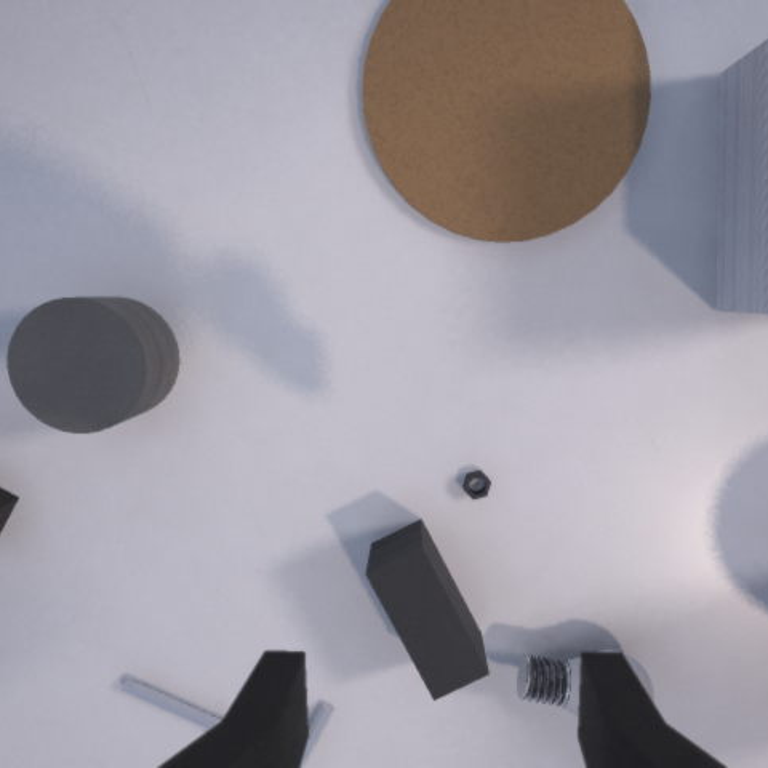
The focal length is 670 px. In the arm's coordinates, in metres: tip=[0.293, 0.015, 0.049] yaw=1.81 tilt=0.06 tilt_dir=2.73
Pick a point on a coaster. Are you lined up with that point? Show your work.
Coaster: at (506, 109)
Spot straight below the gripper: (430, 504)
Offset right in the picture: about 0.028 m
Offset up in the picture: about 0.149 m
Picture right, in the arm's axes = (cos(yaw), sin(yaw)) = (cos(1.81), sin(1.81)) = (-0.237, 0.972)
Picture up, in the arm's axes = (-sin(yaw), cos(yaw)) = (-0.972, -0.237)
Move = offset right * picture right + offset up * picture up = 0.028 * (-0.237, 0.972) + 0.149 * (-0.972, -0.237) = (-0.151, -0.008) m
New position = tip + move = (0.293, 0.015) + (-0.151, -0.008) = (0.142, 0.007) m
Length of the move = sqrt((-0.151)^2 + (-0.008)^2) = 0.151 m
Lined up (within 0.02 m)? 0.151 >= 0.02, so no
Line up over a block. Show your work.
Block: at (426, 610)
Spot straight below the gripper: (430, 504)
Offset right in the picture: about -0.002 m
Offset up in the picture: about -0.029 m
Picture right, in the arm's axes = (cos(yaw), sin(yaw)) = (cos(1.81), sin(1.81)) = (-0.237, 0.972)
Picture up, in the arm's axes = (-sin(yaw), cos(yaw)) = (-0.972, -0.237)
Move = offset right * picture right + offset up * picture up = -0.002 * (-0.237, 0.972) + (-0.029) * (-0.972, -0.237) = (0.029, 0.005) m
New position = tip + move = (0.293, 0.015) + (0.029, 0.005) = (0.322, 0.020) m
Length of the move = sqrt(0.029^2 + 0.005^2) = 0.029 m
Lined up before moving (within 0.02 m)? 0.029 >= 0.02, so no
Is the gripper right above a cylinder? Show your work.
Cylinder: at (92, 362)
Spot straight below the gripper: (430, 504)
Offset right in the picture: about -0.113 m
Offset up in the picture: about 0.060 m
Picture right, in the arm's axes = (cos(yaw), sin(yaw)) = (cos(1.81), sin(1.81)) = (-0.237, 0.972)
Picture up, in the arm's axes = (-sin(yaw), cos(yaw)) = (-0.972, -0.237)
Move = offset right * picture right + offset up * picture up = -0.113 * (-0.237, 0.972) + 0.060 * (-0.972, -0.237) = (-0.032, -0.124) m
New position = tip + move = (0.293, 0.015) + (-0.032, -0.124) = (0.261, -0.109) m
Length of the move = sqrt((-0.032)^2 + (-0.124)^2) = 0.128 m
Lined up (within 0.02 m)? 0.128 >= 0.02, so no
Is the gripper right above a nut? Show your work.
Nut: at (480, 492)
Spot straight below the gripper: (430, 504)
Offset right in the picture: about 0.020 m
Offset up in the picture: about 0.005 m
Picture right, in the arm's axes = (cos(yaw), sin(yaw)) = (cos(1.81), sin(1.81)) = (-0.237, 0.972)
Picture up, in the arm's axes = (-sin(yaw), cos(yaw)) = (-0.972, -0.237)
Move = offset right * picture right + offset up * picture up = 0.020 * (-0.237, 0.972) + 0.005 * (-0.972, -0.237) = (-0.010, 0.018) m
New position = tip + move = (0.293, 0.015) + (-0.010, 0.018) = (0.283, 0.033) m
Length of the move = sqrt((-0.010)^2 + 0.018^2) = 0.021 m
Lined up (within 0.02 m)? 0.021 >= 0.02, so no
